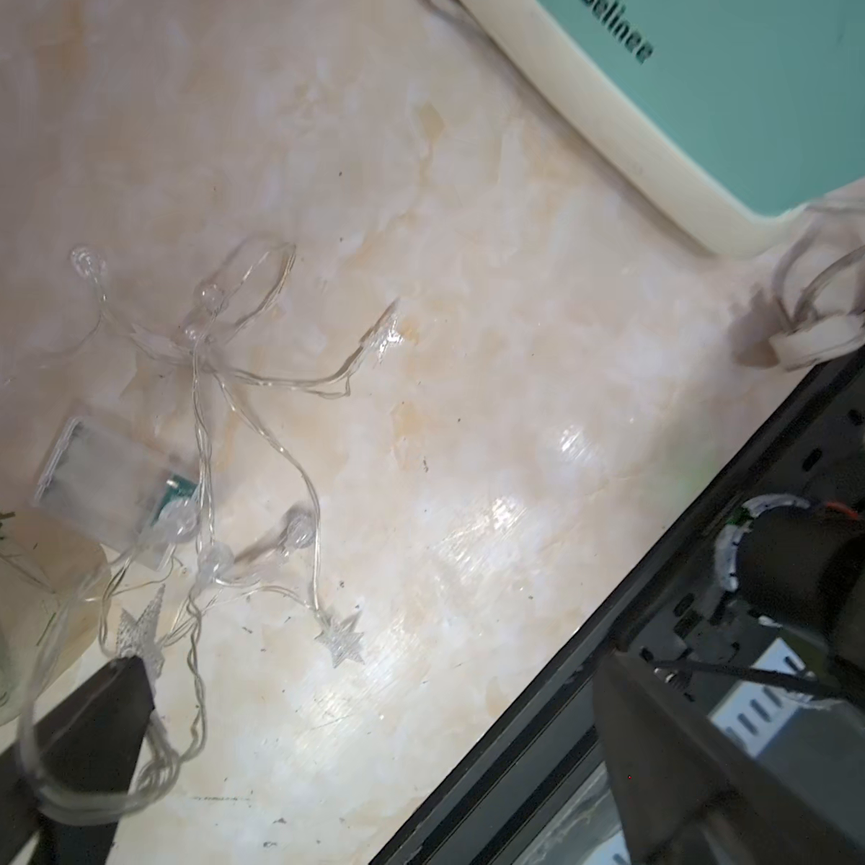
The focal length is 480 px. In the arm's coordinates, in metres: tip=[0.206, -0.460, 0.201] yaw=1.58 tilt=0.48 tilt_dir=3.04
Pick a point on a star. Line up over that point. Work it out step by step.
Star: at (138, 628)
Spot straight below the gripper: (349, 509)
Error right in the image ≈ -0.121 m
Error up in the image ≈ -0.062 m
Image right, in the arm's axes = (cos(yaw), sin(yaw)) = (cos(1.58), sin(1.58)) = (-0.009, 1.000)
Image up, in the arm's axes = (-sin(yaw), cos(yaw)) = (-1.000, -0.009)
Move = error right * image right + error up * image up = -0.121 * (-0.009, 1.000) + (-0.062) * (-1.000, -0.009) = (0.063, -0.120) m
New position = tip + move = (0.206, -0.460) + (0.063, -0.120) = (0.269, -0.580) m
Length of the move = sqrt(0.063^2 + (-0.120)^2) = 0.136 m
Lined up before the move (within 0.02 m)? 0.136 >= 0.02, so no
